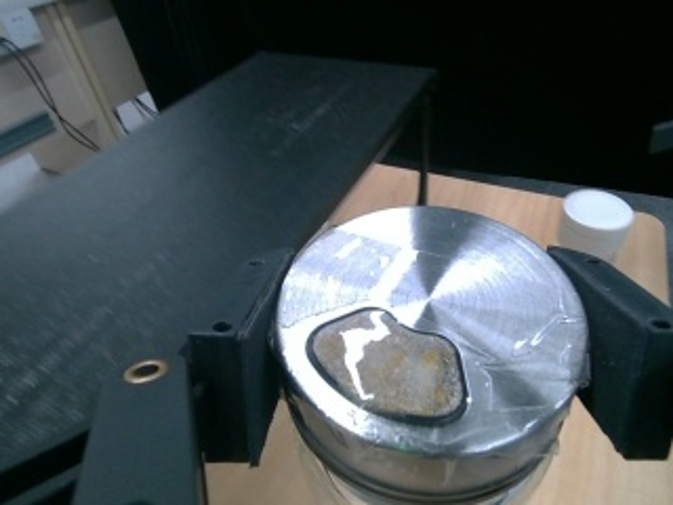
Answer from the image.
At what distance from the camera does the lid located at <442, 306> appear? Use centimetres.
Roughly 8.1 centimetres.

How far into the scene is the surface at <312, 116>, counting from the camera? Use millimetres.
I'd estimate 458 millimetres.

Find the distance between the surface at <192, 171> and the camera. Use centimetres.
I'd say 39.7 centimetres.

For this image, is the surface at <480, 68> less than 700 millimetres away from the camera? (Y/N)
N

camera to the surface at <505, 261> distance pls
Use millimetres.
Its depth is about 85 millimetres.

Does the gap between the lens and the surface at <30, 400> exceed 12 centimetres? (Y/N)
Y

